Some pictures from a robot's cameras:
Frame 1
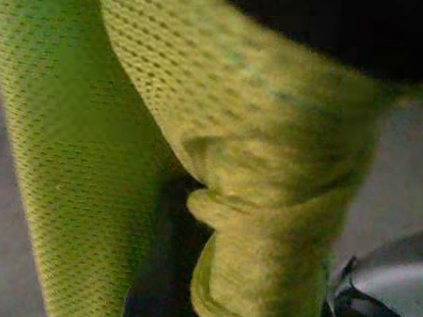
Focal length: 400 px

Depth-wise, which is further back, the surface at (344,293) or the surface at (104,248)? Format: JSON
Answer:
{"value": "surface at (344,293)"}
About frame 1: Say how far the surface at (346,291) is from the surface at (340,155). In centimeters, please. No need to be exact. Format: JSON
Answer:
{"value_cm": 36}
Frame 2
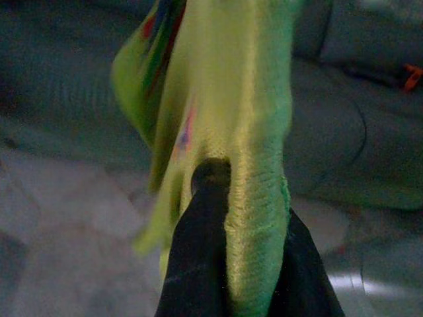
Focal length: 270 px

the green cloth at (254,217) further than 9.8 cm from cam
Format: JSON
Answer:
{"value": false}
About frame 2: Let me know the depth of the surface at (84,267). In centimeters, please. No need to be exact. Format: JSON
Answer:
{"value_cm": 72}
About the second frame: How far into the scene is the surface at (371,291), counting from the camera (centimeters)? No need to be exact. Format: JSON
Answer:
{"value_cm": 31}
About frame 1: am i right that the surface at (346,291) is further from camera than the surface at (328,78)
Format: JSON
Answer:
{"value": true}
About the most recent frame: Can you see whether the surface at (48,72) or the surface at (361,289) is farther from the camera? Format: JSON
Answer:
{"value": "surface at (48,72)"}
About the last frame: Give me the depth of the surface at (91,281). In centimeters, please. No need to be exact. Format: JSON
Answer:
{"value_cm": 70}
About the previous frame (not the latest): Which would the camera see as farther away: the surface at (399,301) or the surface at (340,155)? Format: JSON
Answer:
{"value": "surface at (399,301)"}
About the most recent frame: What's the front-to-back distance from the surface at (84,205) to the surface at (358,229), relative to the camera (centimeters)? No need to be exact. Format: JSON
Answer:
{"value_cm": 16}
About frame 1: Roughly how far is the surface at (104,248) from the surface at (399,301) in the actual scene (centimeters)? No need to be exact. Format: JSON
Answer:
{"value_cm": 32}
